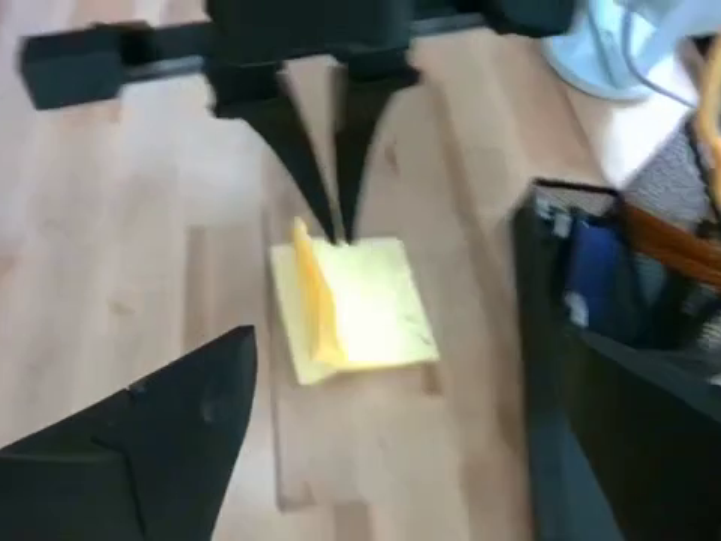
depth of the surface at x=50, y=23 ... 34.4 centimetres
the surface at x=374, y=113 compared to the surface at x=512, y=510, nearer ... The surface at x=374, y=113
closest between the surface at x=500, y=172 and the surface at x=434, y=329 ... The surface at x=434, y=329
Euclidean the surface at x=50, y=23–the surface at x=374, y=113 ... 30.3 centimetres
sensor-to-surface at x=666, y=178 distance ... 23.6 centimetres
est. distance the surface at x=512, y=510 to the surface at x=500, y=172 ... 20.1 centimetres
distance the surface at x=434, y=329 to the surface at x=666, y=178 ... 13.9 centimetres
